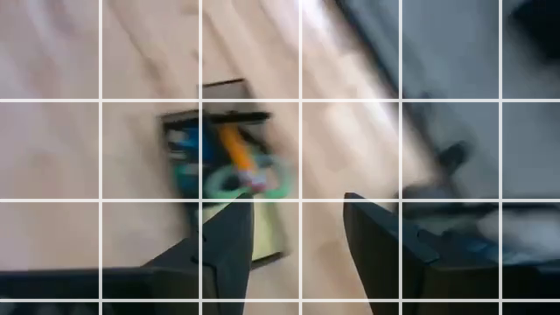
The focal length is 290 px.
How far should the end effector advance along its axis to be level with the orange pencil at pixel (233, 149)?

17.3 cm

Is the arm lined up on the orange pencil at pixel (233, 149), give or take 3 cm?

no

